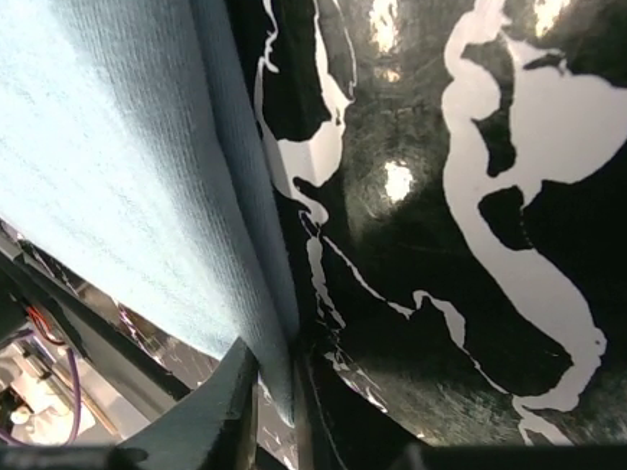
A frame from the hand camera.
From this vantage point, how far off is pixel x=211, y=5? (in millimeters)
Maybe 87 mm.
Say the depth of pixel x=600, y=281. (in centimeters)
Roughly 7.2 cm.
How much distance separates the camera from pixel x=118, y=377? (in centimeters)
The depth is 42.7 cm.
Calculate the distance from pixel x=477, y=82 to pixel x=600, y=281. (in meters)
Approximately 0.029 m.
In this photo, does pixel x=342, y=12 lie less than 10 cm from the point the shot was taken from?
yes
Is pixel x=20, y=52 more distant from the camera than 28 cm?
no
